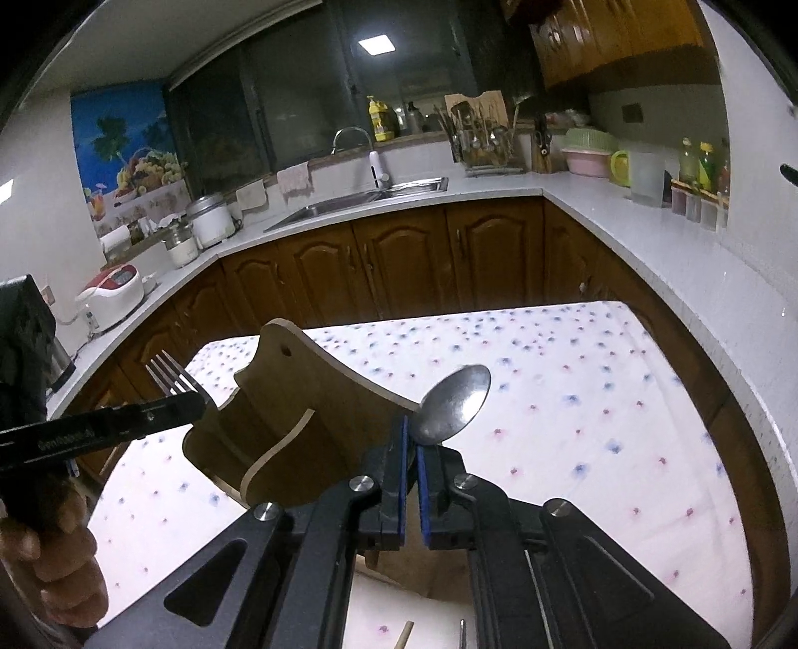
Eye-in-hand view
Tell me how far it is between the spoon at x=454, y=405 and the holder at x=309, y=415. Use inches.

~3.4 inches

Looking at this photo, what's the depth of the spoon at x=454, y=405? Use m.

That's 0.103 meters.

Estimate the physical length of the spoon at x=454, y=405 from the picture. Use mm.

I'd guess 36 millimeters.

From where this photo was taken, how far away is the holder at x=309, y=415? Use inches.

6.1 inches from the camera.

